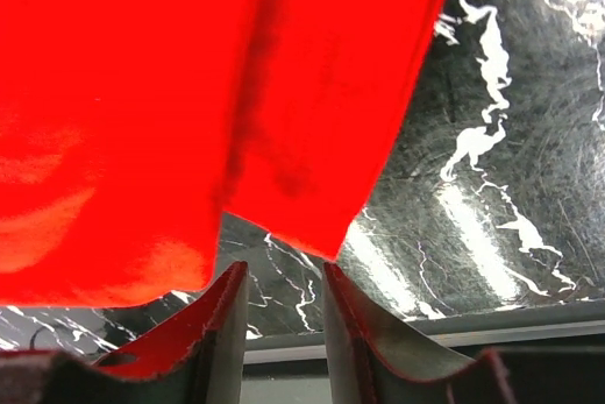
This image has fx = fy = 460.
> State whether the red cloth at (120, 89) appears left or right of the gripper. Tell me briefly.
Left, no doubt.
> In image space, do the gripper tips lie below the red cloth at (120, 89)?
Yes.
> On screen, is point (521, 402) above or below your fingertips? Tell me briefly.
Point (521, 402) appears below the fingertips in the picture.
